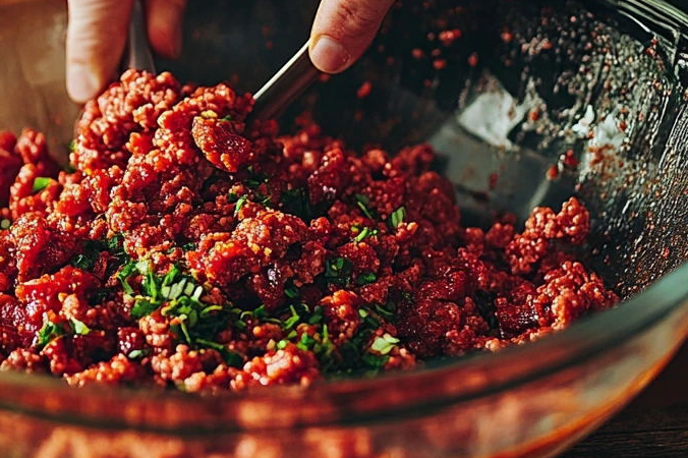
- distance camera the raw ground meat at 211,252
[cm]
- About 47.7cm.
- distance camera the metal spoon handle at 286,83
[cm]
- About 52.9cm.
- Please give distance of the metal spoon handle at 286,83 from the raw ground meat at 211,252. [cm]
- About 7.5cm.
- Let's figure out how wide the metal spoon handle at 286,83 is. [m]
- About 0.010m.
